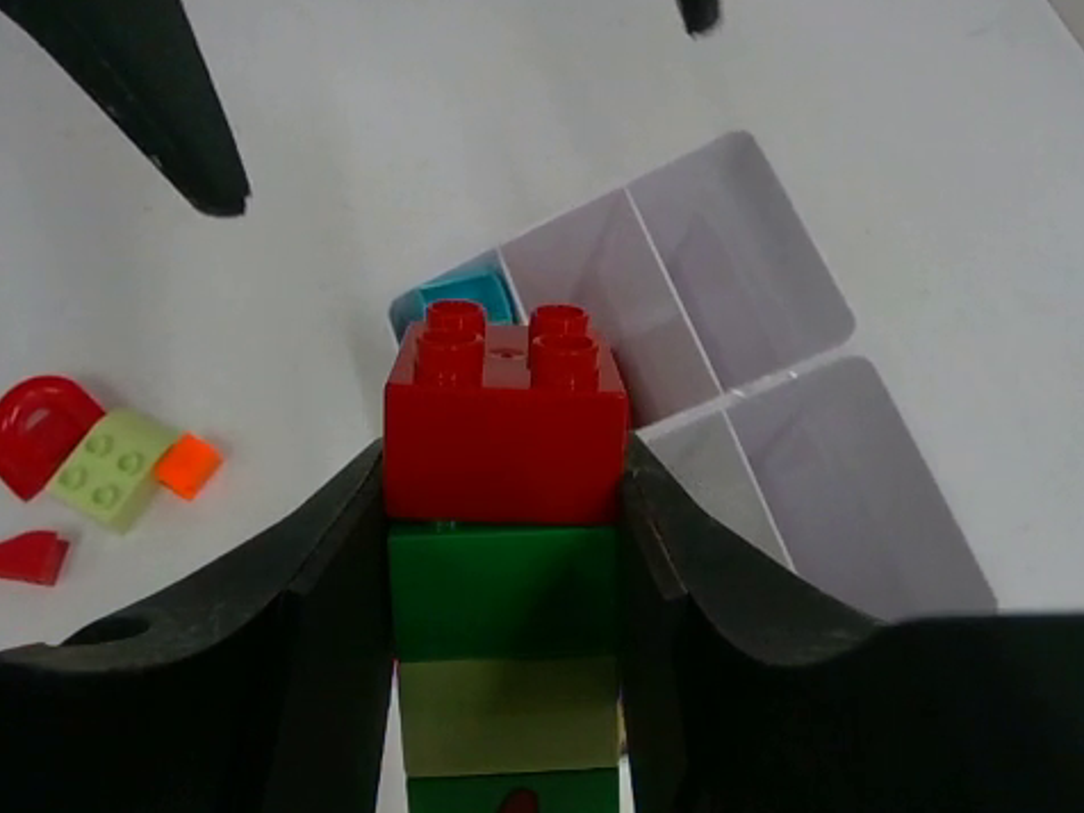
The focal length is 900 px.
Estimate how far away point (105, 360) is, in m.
0.412
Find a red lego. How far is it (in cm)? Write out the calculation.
Pixel: (504, 413)
Edges: (385, 409), (626, 417)
Size in pixels = sqrt((626 - 385)^2 + (417 - 409)^2) = 241 px
Actual size: about 3.2 cm
Distance from the camera = focal length * actual size / size in pixels = 900 * 3.2 / 241 = 12.0 cm
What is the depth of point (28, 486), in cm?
37.4
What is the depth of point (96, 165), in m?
0.460
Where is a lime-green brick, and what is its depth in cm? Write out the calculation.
Pixel: (105, 481)
Edges: (87, 513), (144, 417)
Size in pixels = sqrt((144 - 87)^2 + (513 - 417)^2) = 112 px
Actual size: about 4.5 cm
Distance from the camera = focal length * actual size / size in pixels = 900 * 4.5 / 112 = 36.2 cm
